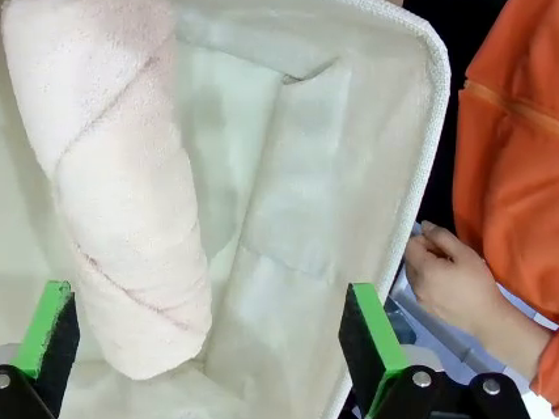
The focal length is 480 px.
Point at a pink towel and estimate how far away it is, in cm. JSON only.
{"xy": [106, 182], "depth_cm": 19.5}
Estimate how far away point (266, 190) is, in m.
0.30
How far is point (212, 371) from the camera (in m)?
0.34
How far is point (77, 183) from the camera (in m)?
0.19
